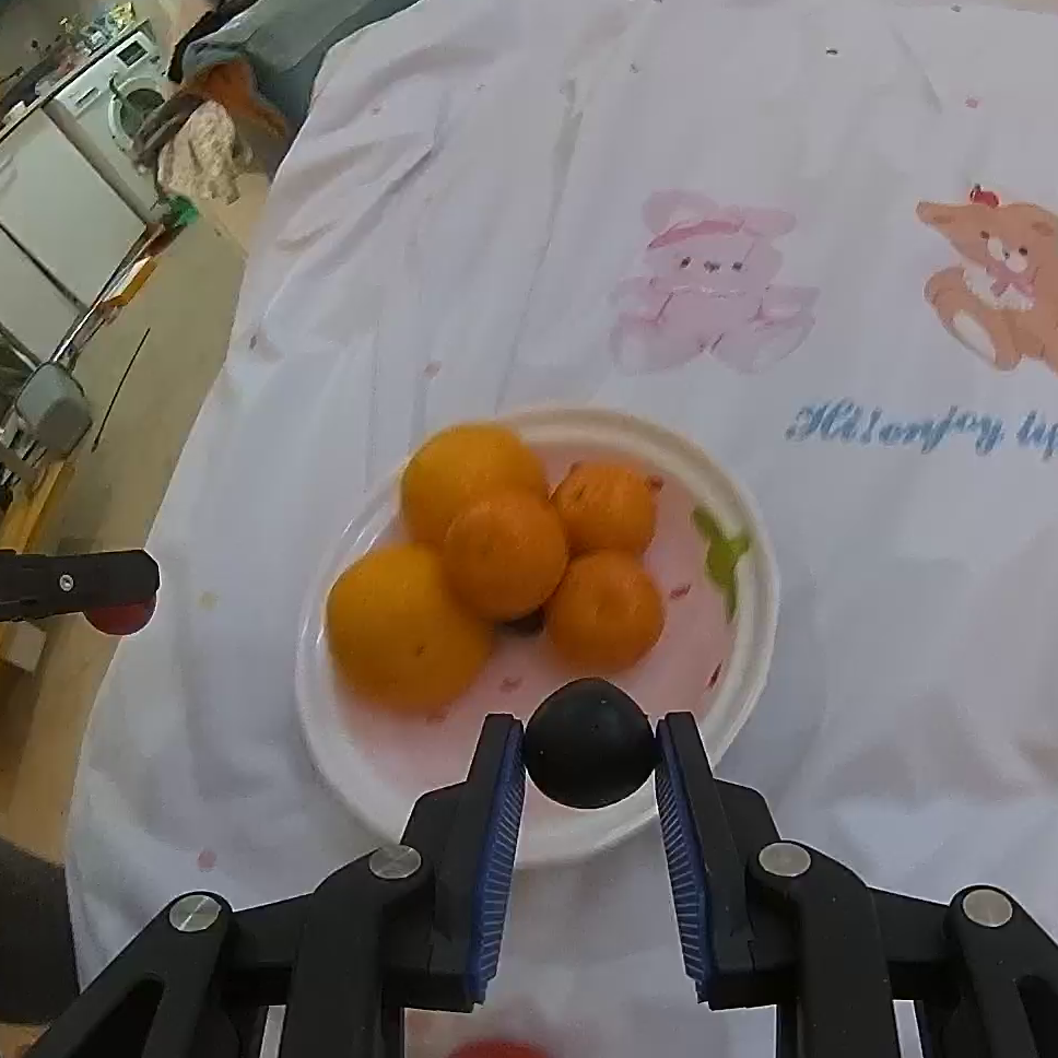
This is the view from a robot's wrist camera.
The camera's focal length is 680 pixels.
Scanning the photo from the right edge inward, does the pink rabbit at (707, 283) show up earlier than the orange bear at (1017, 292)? No
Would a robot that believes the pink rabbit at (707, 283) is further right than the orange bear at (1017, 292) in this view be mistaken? Yes
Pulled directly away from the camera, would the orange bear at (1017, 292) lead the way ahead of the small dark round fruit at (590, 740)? Yes
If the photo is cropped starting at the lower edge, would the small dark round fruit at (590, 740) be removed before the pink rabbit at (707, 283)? Yes
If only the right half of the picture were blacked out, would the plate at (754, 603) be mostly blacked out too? Yes
